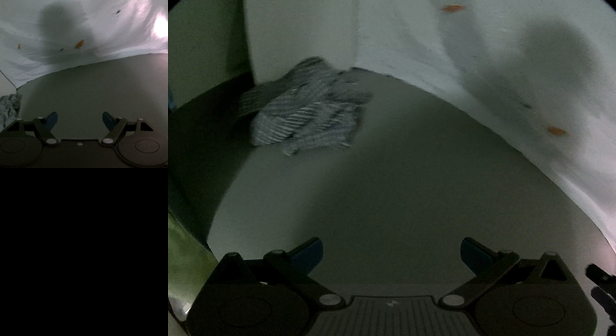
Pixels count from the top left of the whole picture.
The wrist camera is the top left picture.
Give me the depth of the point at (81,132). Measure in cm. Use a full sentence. The distance from the camera to the point at (81,132) is 29.2cm.
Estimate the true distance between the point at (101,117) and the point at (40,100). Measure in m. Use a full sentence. The Euclidean distance from the point at (101,117) to the point at (40,100) measures 0.370m.
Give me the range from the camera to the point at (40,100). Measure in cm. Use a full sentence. The z-distance from the camera to the point at (40,100) is 50.7cm.
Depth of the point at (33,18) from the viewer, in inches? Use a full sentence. Relative to the camera, the point at (33,18) sits at a depth of 16.0in.
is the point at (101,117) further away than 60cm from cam no
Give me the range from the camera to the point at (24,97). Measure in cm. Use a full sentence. From where the picture was taken, the point at (24,97) is about 59.3cm away.
